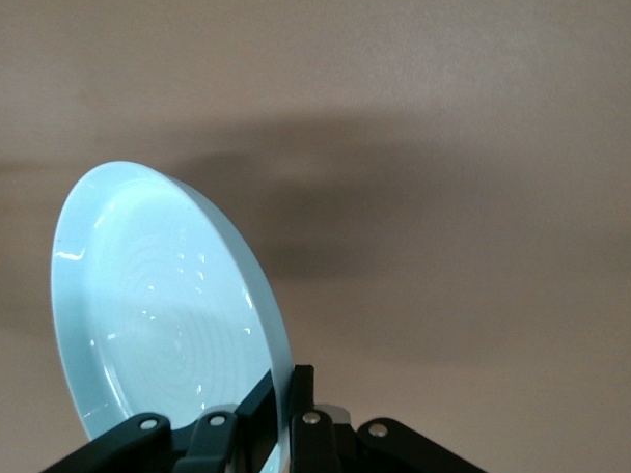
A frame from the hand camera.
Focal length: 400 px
[request] Compare the point at (279, 452) with the point at (505, 227): which one is closer to the camera? Tell me briefly.
[reply] Looks like the point at (279, 452).
[request] Which is further off, the point at (237, 96) or the plate at (160, 311)? Answer in a sentence.
[reply] The point at (237, 96) is the farther one.
[request] How far away does the point at (329, 429) sit from the point where this was shot? Tell me briefly.
[reply] Looks like 11.0 centimetres.
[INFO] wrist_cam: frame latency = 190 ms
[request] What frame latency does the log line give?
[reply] 190 ms
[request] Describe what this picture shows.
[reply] A black gripper with round screw heads holds a shiny pale blue dish by its edge in front of a plain brownish surface with soft shadows.
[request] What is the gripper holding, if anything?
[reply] It is holding a pale blue, shallow round dish by its rim.
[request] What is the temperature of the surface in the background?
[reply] I can't tell its temperature from a photo.
